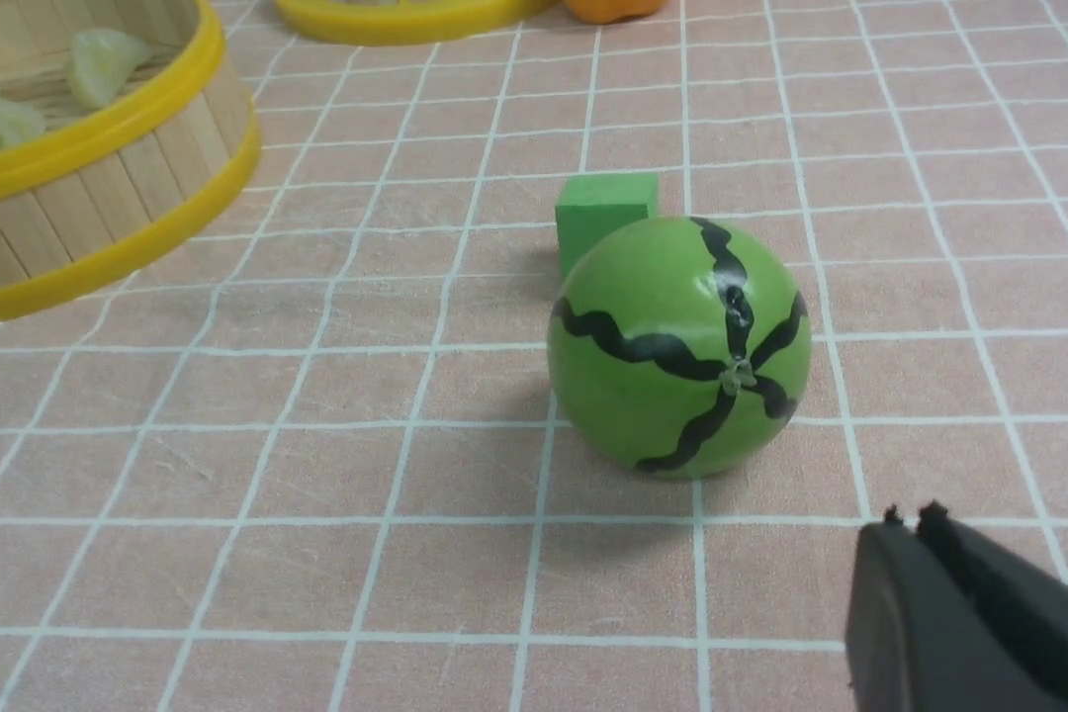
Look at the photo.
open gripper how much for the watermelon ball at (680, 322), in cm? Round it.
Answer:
Around 7 cm, I'd say.
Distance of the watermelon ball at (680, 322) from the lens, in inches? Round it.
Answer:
The depth is 9 in.
